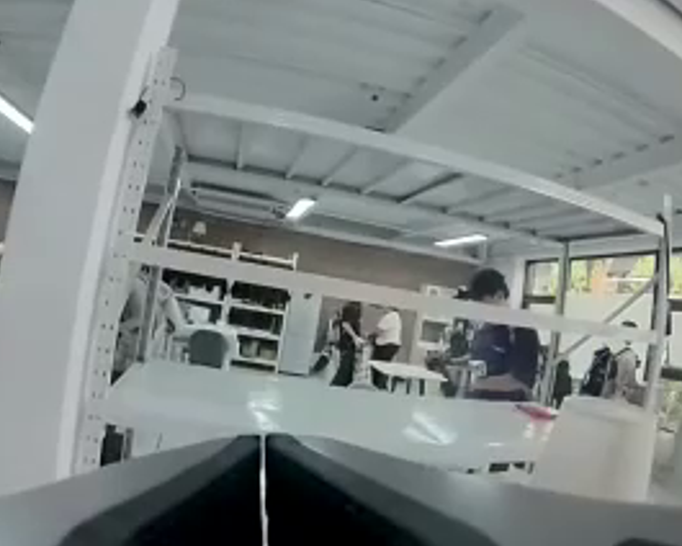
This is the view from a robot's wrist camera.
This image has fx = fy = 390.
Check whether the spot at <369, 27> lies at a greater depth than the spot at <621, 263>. no
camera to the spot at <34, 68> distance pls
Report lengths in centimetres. 231 centimeters
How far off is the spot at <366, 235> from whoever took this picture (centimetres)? 473 centimeters
